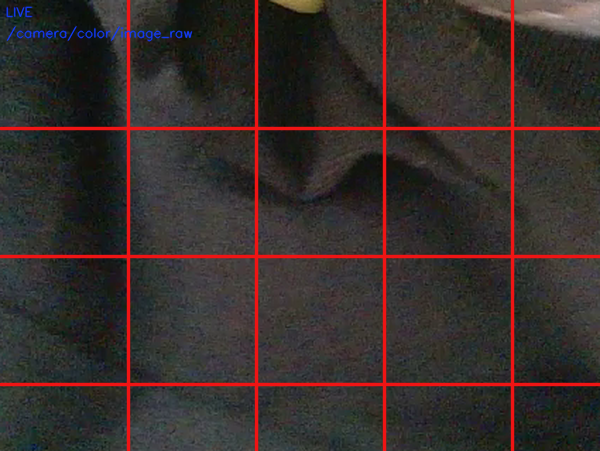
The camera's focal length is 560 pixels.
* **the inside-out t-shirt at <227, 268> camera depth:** 10 cm.
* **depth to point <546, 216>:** 8 cm.
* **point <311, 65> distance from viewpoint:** 9 cm.
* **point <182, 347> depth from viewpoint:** 11 cm.
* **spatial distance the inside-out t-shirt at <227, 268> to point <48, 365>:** 4 cm.
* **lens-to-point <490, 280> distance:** 9 cm.
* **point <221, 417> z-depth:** 10 cm.
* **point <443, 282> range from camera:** 9 cm.
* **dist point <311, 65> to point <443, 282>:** 4 cm.
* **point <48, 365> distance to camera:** 11 cm.
